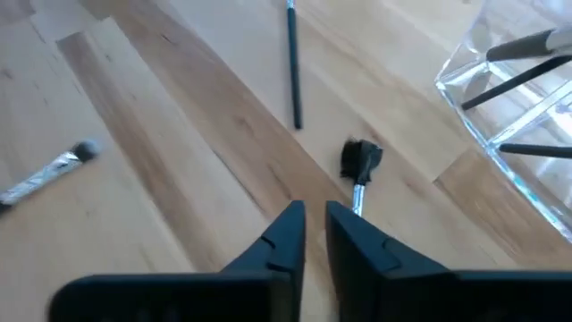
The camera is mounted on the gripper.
Q: Would the gripper still be short of the black-headed brush at <359, 161> after advancing 91 millimetres in the direction it points?
A: no
Q: How far to the left or right of where the gripper is pointing is the black-headed brush at <359, 161>?
A: right 30 millimetres
